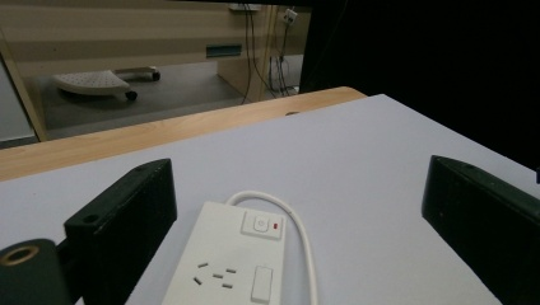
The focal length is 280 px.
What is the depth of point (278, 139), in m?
0.437
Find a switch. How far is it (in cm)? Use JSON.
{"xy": [261, 290], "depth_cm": 21.4}
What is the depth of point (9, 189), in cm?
28.6
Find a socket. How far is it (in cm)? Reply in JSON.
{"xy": [229, 270], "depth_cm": 22.3}
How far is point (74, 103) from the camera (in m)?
1.564
